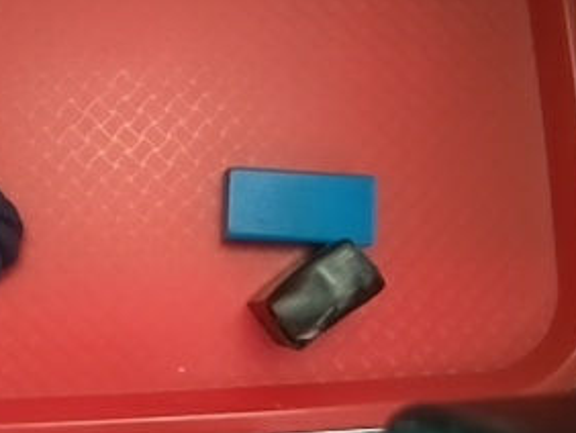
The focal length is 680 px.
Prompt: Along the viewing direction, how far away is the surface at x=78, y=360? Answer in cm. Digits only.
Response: 25.9

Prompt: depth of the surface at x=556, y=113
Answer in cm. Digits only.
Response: 31.7

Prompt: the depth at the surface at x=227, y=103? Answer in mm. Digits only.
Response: 288

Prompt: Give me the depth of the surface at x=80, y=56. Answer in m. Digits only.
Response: 0.278

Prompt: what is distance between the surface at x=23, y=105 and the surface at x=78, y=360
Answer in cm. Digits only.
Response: 10.9

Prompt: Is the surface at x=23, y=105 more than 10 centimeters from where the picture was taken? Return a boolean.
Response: True

